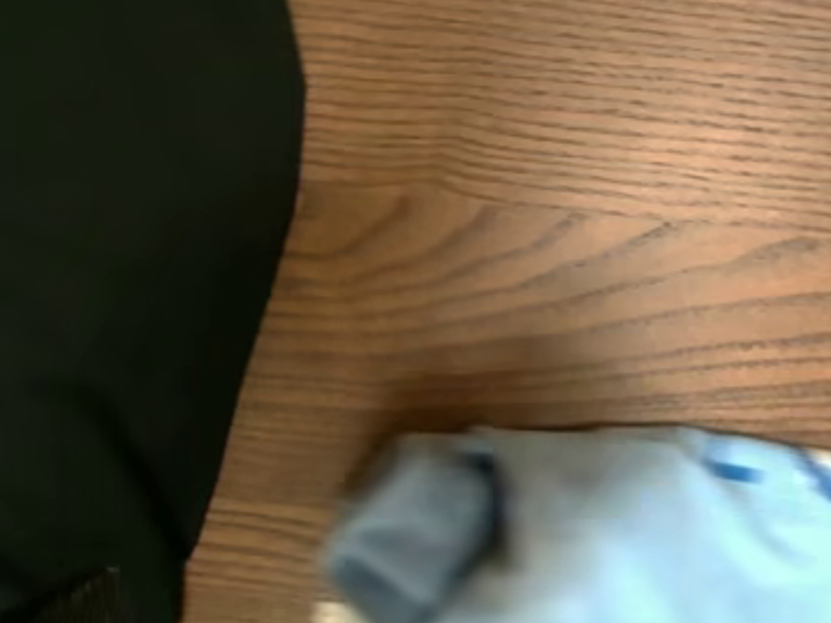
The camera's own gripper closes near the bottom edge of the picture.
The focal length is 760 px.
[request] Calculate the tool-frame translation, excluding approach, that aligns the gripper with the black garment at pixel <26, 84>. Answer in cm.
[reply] left by 16.3cm and up by 3.9cm
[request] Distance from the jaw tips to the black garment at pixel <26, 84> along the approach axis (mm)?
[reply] 201mm
